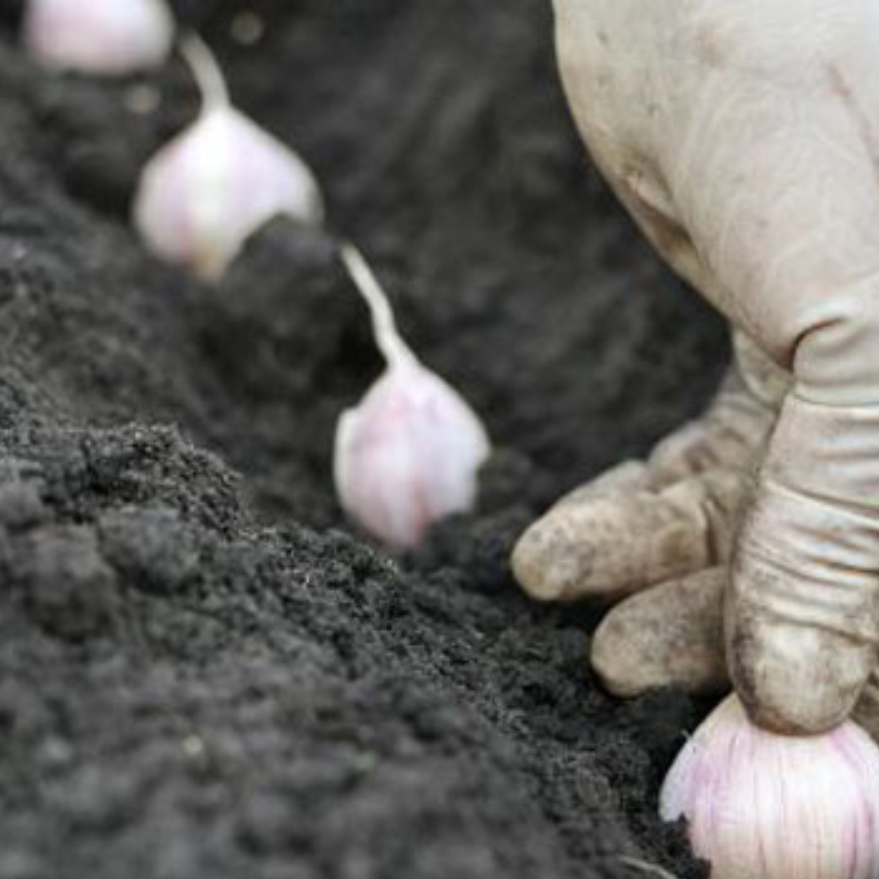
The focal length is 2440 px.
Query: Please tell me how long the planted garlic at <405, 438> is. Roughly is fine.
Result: 5 centimeters
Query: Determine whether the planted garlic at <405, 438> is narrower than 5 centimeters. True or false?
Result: true
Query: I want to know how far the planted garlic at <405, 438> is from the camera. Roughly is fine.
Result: 42 centimeters
